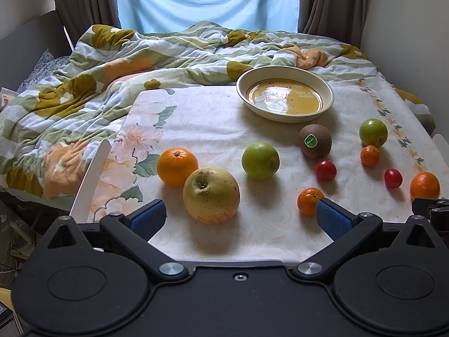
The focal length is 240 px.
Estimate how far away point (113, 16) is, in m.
1.21
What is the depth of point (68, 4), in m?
1.03
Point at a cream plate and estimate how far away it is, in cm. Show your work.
Position in the image: (277, 73)
Endpoints: (236, 87), (333, 101)
Apparent size = √((333 - 236)² + (101 - 87)²) = 98 px
Actual size ≈ 19.3 cm
Distance from the camera = focal length · actual size / apparent size = 240 · 19.3 / 98 = 47.3 cm
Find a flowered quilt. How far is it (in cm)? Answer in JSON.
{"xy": [45, 138], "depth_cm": 64.1}
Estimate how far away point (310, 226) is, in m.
0.28
